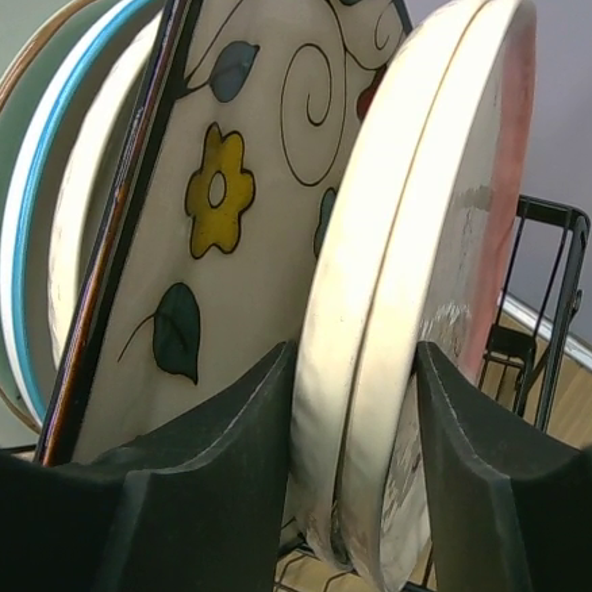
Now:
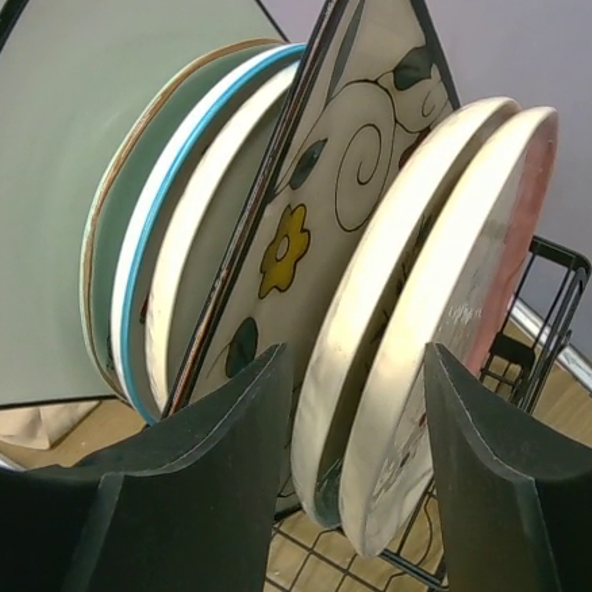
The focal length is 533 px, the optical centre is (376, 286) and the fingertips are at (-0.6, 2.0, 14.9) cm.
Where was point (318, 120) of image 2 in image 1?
[238, 7]
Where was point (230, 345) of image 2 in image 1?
[155, 317]
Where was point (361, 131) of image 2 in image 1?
[303, 51]
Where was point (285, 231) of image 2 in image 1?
[217, 165]
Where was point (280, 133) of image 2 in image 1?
out of view
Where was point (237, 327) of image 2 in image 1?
[162, 292]
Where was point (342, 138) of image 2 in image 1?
[280, 53]
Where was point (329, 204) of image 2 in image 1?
[275, 143]
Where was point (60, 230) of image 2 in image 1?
out of view
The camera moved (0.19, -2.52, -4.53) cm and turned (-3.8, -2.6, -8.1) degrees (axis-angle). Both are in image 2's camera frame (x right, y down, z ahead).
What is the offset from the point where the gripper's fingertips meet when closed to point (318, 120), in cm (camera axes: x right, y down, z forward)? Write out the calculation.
Match in image 1: (238, 7)
Lens distortion: small
Corrected for the turn = (238, 7) rotated by (3.8, 2.6, 8.1) degrees = (303, -53)
Disparity in y = -53 - 120 = -173 px
Pixels from centre = -53 - 286 = -339 px
Depth = (focal length × move down - pixels from centre × move ahead) / disparity = (533 × (-2.52) - (-339) × (-4.53)) / (-173) = (-1343.16 - 1535.67) / (-173) = -2878.83 / (-173) = 16.6 cm
Right of the camera = (x - centre x) × depth / focal length = (318 - 376) × 16.6 / 533 = -1.8 cm
Down from the camera = (y - centre y) × depth / focal length = (120 - 286) × 16.6 / 533 = -5.2 cm
From the fingertips = (right, down, depth) - fingertips = (-1.8, -5.2, 16.6) - (-0.6, 2.0, 14.9) = (-1.2, -7.2, 1.7) cm
Between the fingers? no
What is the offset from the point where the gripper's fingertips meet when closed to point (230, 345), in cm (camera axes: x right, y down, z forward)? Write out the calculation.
Match in image 1: (155, 317)
Lens distortion: small
Corrected for the turn = (155, 317) rotated by (3.8, 2.6, 8.1) degrees = (183, 252)
Disparity in y = 252 - 345 = -93 px
Pixels from centre = 252 - 286 = -34 px
Depth = (focal length × move down - pixels from centre × move ahead) / disparity = (533 × (-2.52) - (-34) × (-4.53)) / (-93) = (-1343.16 - 154.02) / (-93) = -1497.18 / (-93) = 16.1 cm
Right of the camera = (x - centre x) × depth / focal length = (230 - 376) × 16.1 / 533 = -4.4 cm
Down from the camera = (y - centre y) × depth / focal length = (345 - 286) × 16.1 / 533 = 1.8 cm
From the fingertips = (right, down, depth) - fingertips = (-4.4, 1.8, 16.1) - (-0.6, 2.0, 14.9) = (-3.8, -0.2, 1.2) cm
Between the fingers? maybe
